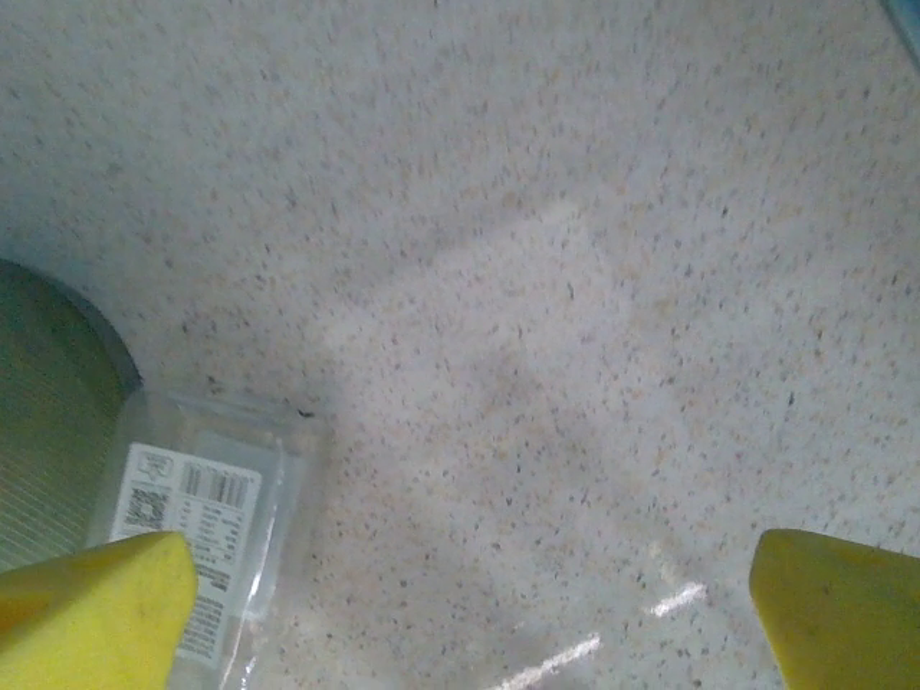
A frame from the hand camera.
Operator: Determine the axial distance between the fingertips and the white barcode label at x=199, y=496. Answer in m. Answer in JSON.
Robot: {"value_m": 0.117}
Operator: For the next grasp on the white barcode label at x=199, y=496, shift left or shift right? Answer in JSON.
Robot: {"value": "left"}
